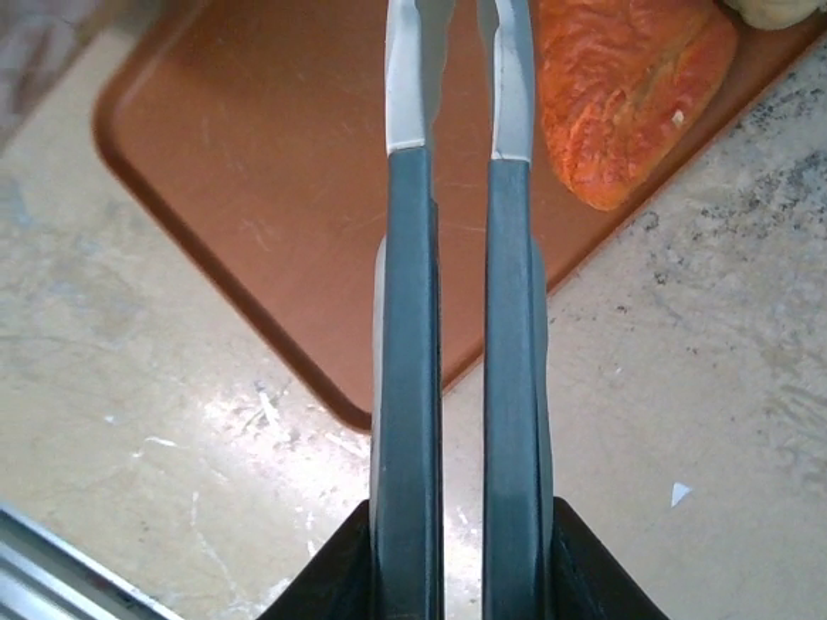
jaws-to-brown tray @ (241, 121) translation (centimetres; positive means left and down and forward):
[12.9, -3.5, 27.3]
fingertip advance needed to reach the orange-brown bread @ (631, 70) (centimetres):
21.2
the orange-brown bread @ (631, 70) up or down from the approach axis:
up
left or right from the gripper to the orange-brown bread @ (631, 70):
right
